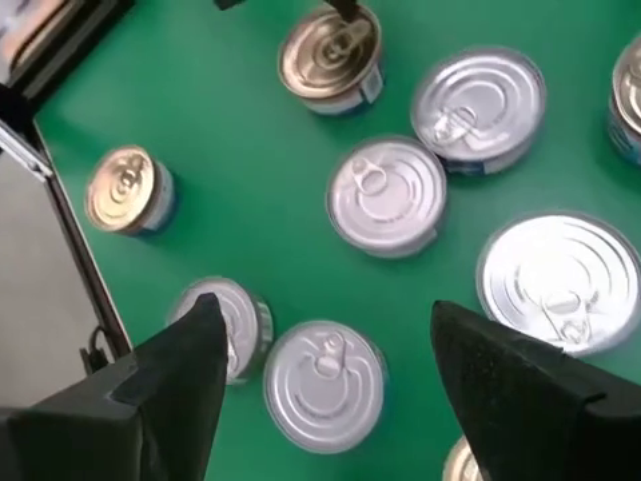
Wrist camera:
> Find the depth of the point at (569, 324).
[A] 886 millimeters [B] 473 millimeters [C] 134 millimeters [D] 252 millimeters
D
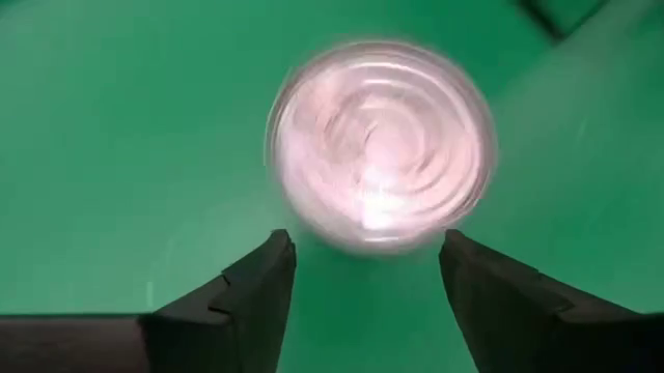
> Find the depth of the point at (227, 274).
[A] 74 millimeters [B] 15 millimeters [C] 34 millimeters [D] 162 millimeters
A
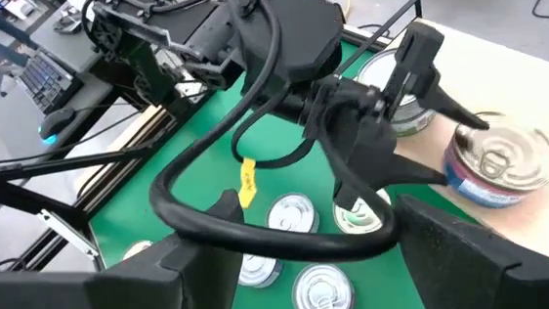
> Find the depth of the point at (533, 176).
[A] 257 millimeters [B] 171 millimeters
A
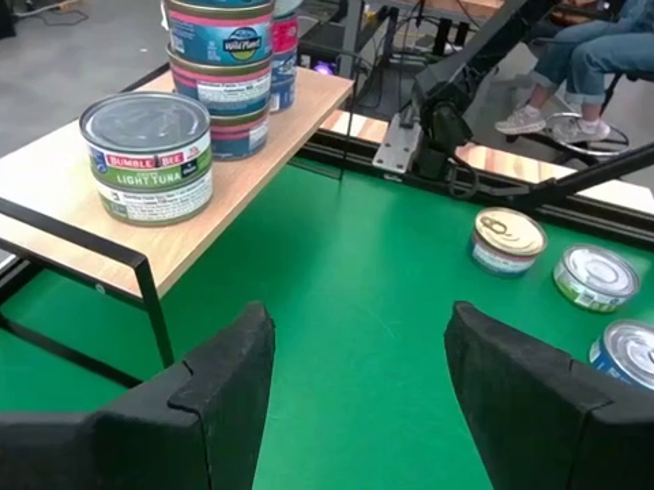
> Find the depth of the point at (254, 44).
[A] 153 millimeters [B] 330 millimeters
B
